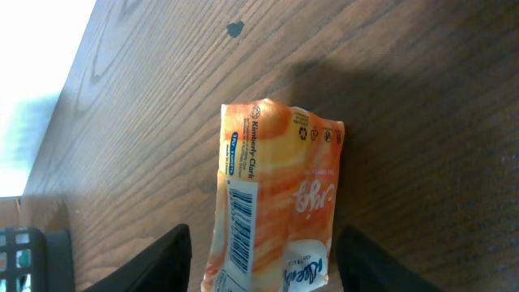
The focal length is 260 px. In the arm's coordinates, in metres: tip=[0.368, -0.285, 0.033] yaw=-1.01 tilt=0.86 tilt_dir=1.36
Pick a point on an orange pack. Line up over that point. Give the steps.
Orange pack: at (280, 143)
Where the gripper would land: (258, 239)
Gap right in the picture ≈ 0.017 m
Gap up in the picture ≈ 0.033 m
Picture right, in the arm's axes = (cos(yaw), sin(yaw)) = (cos(-1.01), sin(-1.01)) = (0.532, -0.847)
Picture up, in the arm's axes = (-sin(yaw), cos(yaw)) = (0.847, 0.532)
Move = gap right × picture right + gap up × picture up = 0.017 × (0.532, -0.847) + 0.033 × (0.847, 0.532) = (0.037, 0.003) m
Goal = tip + move = (0.368, -0.285) + (0.037, 0.003) = (0.405, -0.282) m
Distance to move = √(0.037² + 0.003²) = 0.037 m
Already lined up (within 0.02 m)? 0.037 ≥ 0.02, so no
